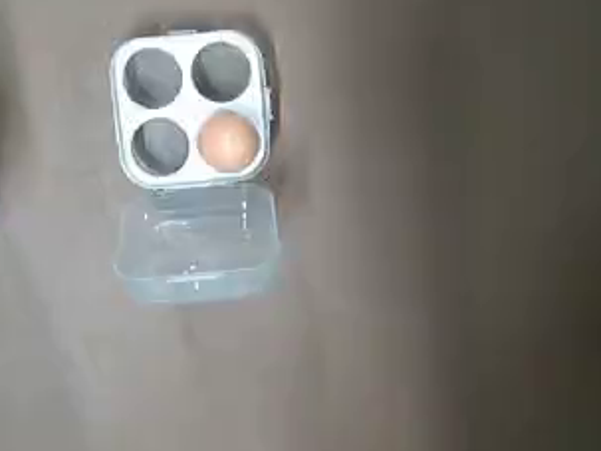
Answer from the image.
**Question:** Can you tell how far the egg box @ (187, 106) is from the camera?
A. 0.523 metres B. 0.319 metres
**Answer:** A

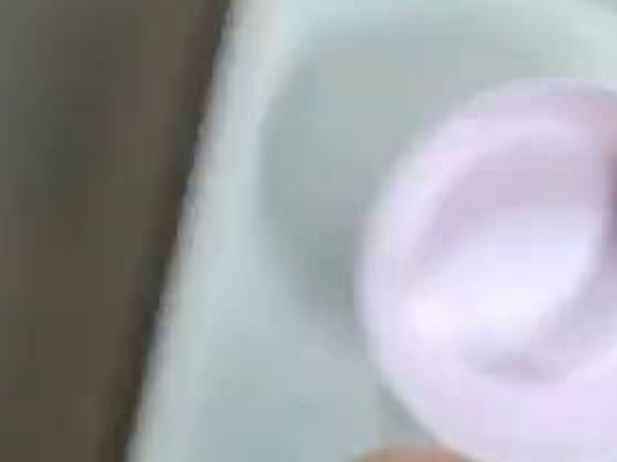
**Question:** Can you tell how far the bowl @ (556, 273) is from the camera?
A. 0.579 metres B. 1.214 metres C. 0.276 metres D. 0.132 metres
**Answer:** C

